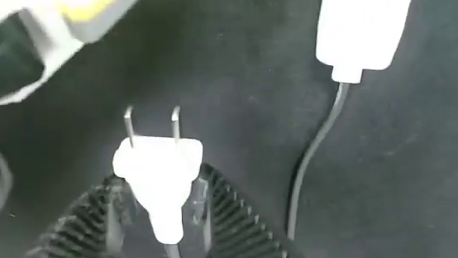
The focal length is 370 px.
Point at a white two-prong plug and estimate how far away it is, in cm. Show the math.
Pixel: (159, 166)
Edge pixels: (113, 160), (192, 181)
Apparent size = √((192 - 113)² + (181 - 160)²) = 82 px
True size ≈ 2.9 cm
Depth = focal length × true size / apparent size = 370 × 2.9 / 82 = 13.1 cm
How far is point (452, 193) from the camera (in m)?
0.206
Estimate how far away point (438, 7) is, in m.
0.172
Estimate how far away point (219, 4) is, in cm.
17.2
